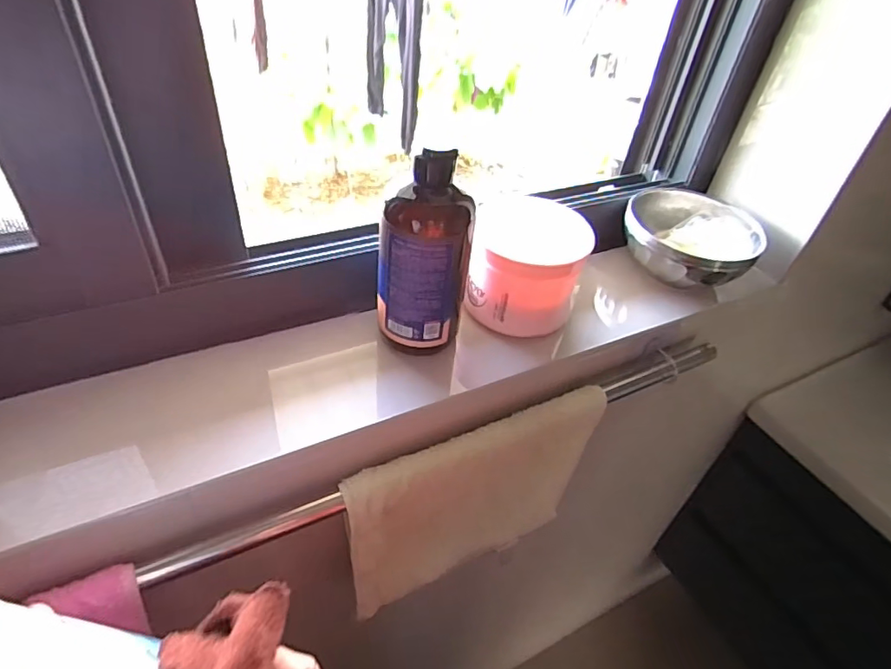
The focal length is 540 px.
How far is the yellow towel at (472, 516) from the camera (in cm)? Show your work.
Endpoints: (349, 547), (603, 415)
Actual size ≈ 25.9 cm
Apparent size = √((603 - 349)² + (547 - 415)²) = 286 px
Depth = focal length · actual size / apparent size = 540 · 25.9 / 286 = 48.9 cm
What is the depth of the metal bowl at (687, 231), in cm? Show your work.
Endpoints: (626, 206), (758, 259)
Actual size ≈ 14.3 cm
Apparent size = √((758 - 626)² + (259 - 206)²) = 142 px
Depth = focal length · actual size / apparent size = 540 · 14.3 / 142 = 54.4 cm
